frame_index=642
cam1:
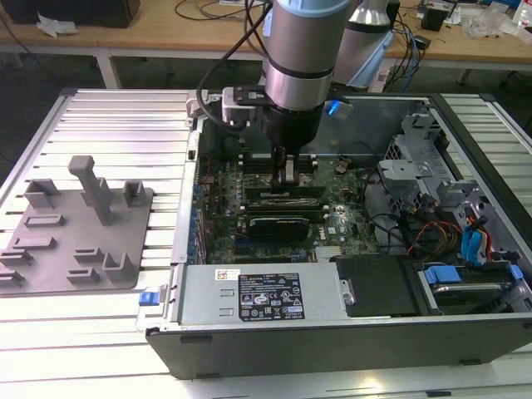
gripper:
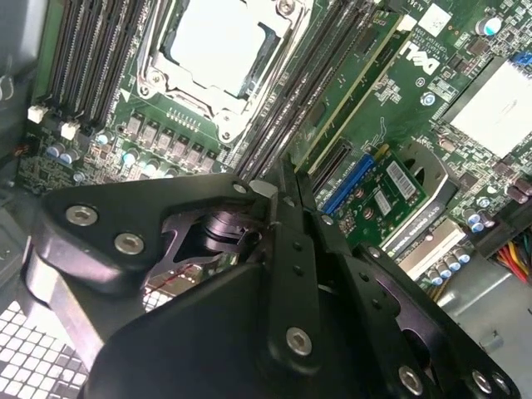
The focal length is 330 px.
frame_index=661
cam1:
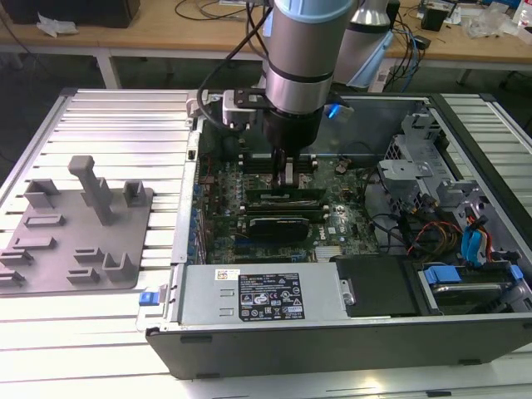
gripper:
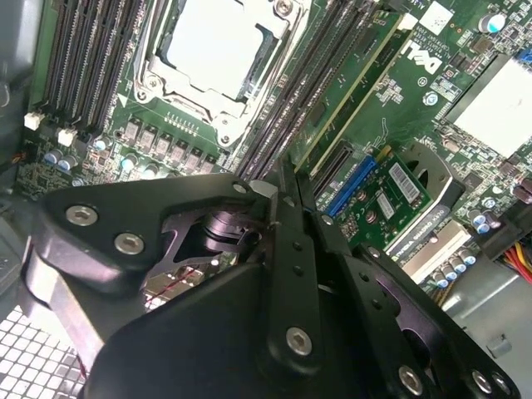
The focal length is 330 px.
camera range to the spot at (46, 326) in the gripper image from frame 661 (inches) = 3.1
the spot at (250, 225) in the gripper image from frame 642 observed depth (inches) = 4.7
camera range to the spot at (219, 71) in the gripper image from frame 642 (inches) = 7.3
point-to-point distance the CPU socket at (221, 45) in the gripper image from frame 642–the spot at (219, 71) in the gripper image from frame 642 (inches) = 0.5
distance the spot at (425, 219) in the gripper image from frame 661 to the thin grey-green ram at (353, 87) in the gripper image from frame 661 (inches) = 2.8
